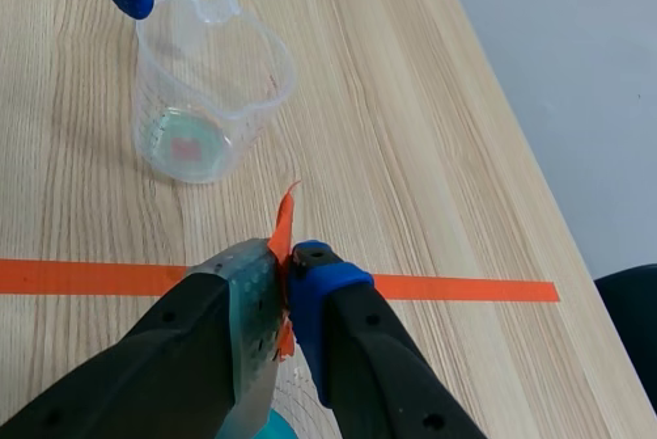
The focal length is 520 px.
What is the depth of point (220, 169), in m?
0.326
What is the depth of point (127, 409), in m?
0.068
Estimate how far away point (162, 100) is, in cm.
27.8
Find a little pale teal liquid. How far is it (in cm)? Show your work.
Position in the image: (189, 148)
Endpoints: (150, 127), (226, 165)
Size in the image = √((226 − 150)² + (165 − 127)²) = 85 px
Physical size ≈ 4.9 cm
Distance = focal length × physical size / size in the image = 520 × 4.9 / 85 = 30.0 cm
